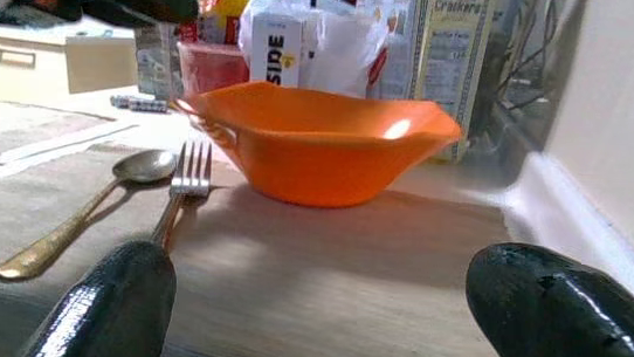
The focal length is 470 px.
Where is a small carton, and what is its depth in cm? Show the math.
Pixel: (275, 34)
Edges: (251, 48), (299, 51)
Size in pixels = √((299 − 251)² + (51 − 48)²) = 48 px
Physical size ≈ 4.3 cm
Distance = focal length × physical size / size in pixels = 470 × 4.3 / 48 = 42.1 cm
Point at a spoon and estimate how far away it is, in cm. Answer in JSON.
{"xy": [147, 166], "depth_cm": 33.2}
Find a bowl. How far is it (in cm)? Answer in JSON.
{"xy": [286, 135], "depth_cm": 23.7}
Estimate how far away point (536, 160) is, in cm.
35.7
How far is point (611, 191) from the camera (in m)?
0.221
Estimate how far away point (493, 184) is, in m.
0.386
